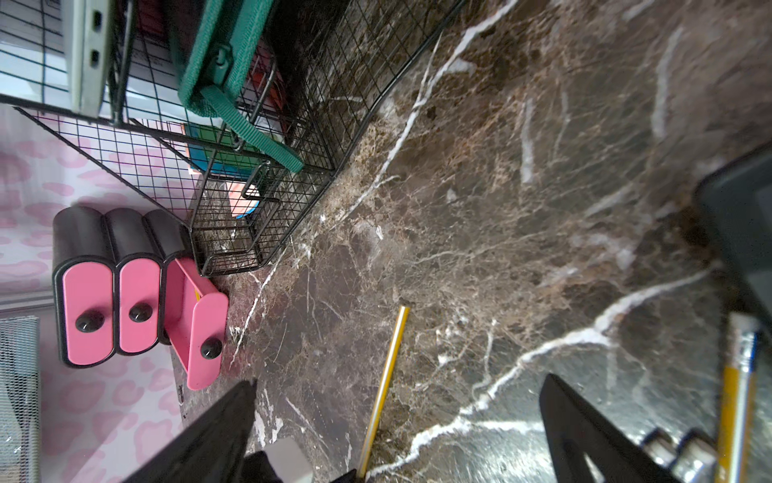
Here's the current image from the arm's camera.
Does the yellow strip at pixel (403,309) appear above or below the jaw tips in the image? above
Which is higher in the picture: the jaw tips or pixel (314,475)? the jaw tips
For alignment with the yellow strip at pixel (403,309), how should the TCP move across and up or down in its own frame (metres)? right: 0.01, down: 0.05
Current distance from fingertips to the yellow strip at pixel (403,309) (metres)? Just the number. 0.12
